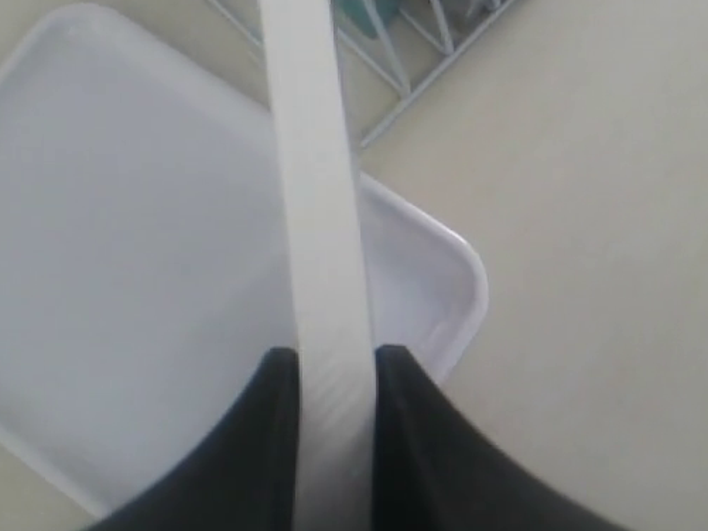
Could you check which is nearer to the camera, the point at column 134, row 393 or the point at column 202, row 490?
The point at column 202, row 490 is closer.

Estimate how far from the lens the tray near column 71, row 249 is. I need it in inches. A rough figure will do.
Roughly 13 in from the viewpoint.

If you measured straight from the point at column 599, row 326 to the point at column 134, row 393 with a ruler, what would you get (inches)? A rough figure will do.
9 in

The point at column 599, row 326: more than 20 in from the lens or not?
no

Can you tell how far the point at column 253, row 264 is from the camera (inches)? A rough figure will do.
It's 13 in away.

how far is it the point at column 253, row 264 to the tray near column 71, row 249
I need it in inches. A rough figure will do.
Somewhere around 4 in.

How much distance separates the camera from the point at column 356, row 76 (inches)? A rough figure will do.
The depth is 14 in.

